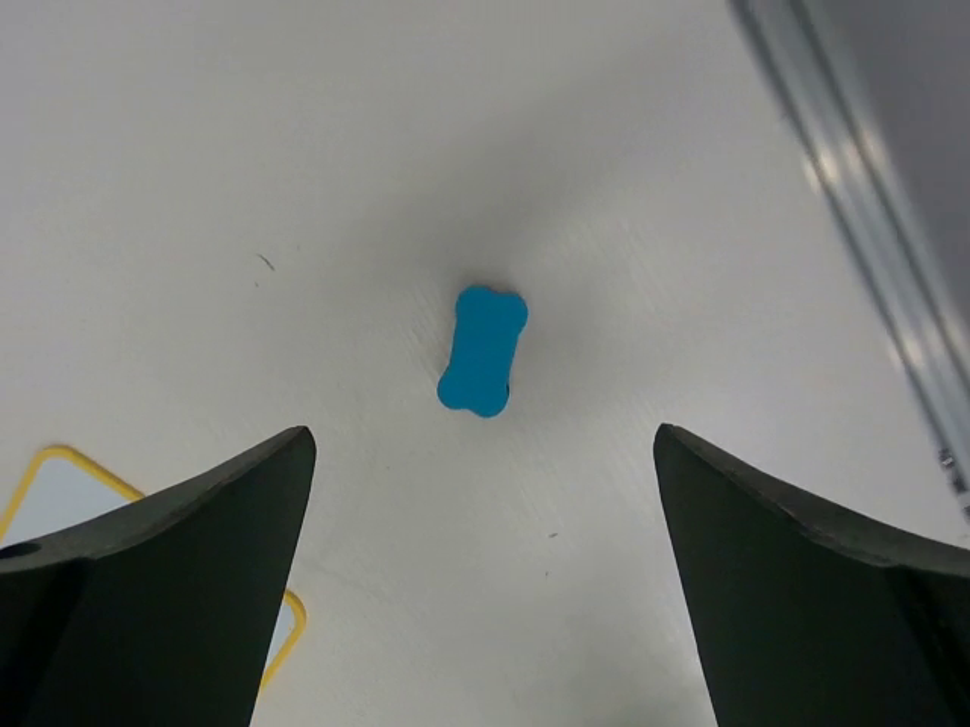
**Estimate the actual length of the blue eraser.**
~0.071 m

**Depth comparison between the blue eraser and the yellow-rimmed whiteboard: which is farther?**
the yellow-rimmed whiteboard

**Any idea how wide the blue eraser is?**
~0.035 m

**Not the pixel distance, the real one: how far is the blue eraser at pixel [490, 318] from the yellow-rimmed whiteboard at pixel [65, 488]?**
~0.318 m

